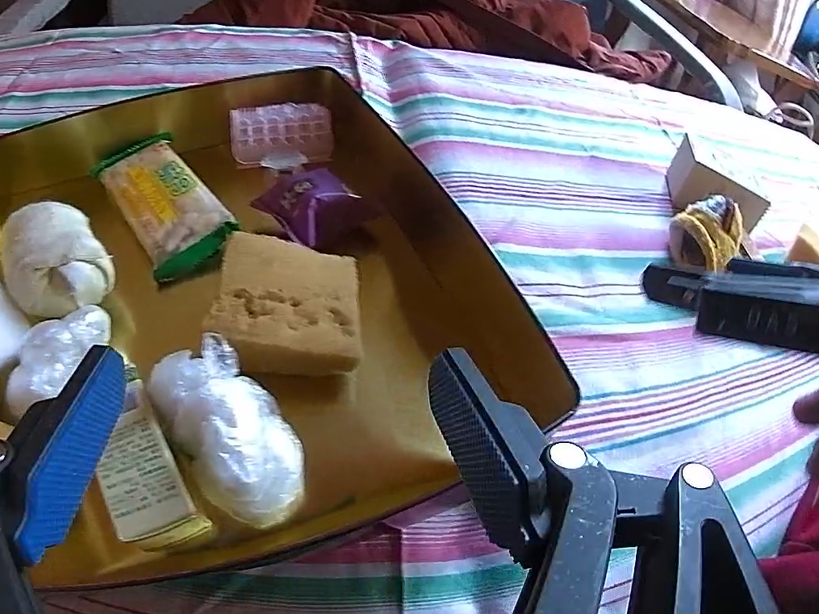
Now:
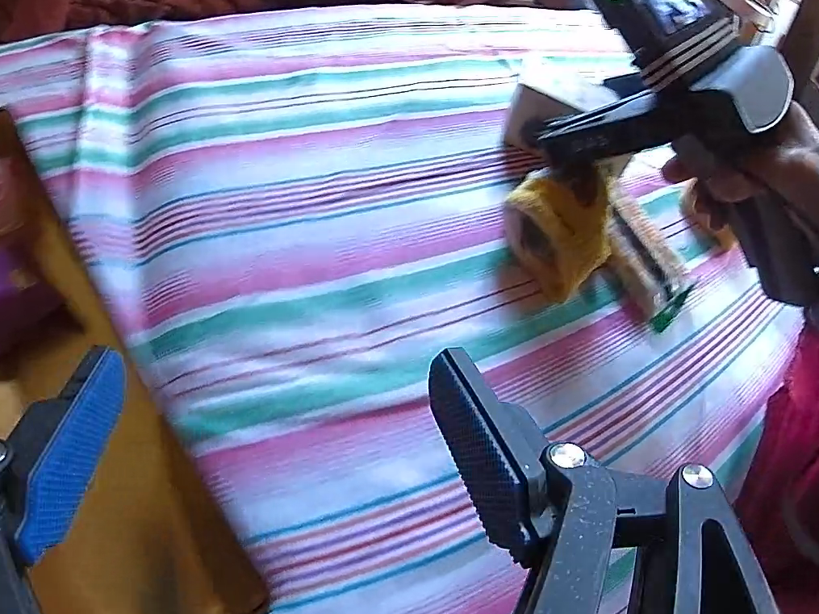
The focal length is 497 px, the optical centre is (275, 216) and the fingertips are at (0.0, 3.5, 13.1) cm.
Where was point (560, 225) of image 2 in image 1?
[710, 242]
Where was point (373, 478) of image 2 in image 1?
[591, 379]
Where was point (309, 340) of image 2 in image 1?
[547, 281]
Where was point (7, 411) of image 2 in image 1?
[351, 277]
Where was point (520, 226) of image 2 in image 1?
[681, 241]
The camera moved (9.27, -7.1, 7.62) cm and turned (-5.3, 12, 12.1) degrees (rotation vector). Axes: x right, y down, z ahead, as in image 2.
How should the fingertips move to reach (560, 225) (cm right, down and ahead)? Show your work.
In image 1: (710, 242)
Lens distortion: too large to triangulate
Estimated depth ≈ 22.6 cm
Right of the camera ≈ 14.7 cm
Down from the camera ≈ 0.5 cm
From the fingertips = (right, down, depth) − fingertips = (14.7, 0.5, 22.6) − (0.0, 3.5, 13.1) = (14.7, -3.0, 9.5) cm
Would the fingertips close on that exact spot? no
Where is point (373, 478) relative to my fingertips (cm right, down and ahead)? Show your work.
In image 1: (591, 379)
Lens distortion: noticeable, but triangulation still works here
Corrected for the turn = (591, 379) rotated by (5.3, -12, -12.1) degrees = (475, 265)
Disparity in y = 265 − 478 = -213 px
Pixels from centre = 265 − 216 = 49 px
Depth = (focal length × move down − pixels from centre × move ahead) ÷ disparity = (497 × (-7.1) − 49 × 7.62) ÷ (-213) = (-3528.7 − 373.38) ÷ (-213) = -3902.08 ÷ (-213) = 18.3 cm
Right of the camera ≈ 4.1 cm
Down from the camera ≈ 10.9 cm
From the fingertips = (right, down, depth) − fingertips = (4.1, 10.9, 18.3) − (0.0, 3.5, 13.1) = (4.1, 7.4, 5.2) cm
Would the fingertips close on that exact spot? no
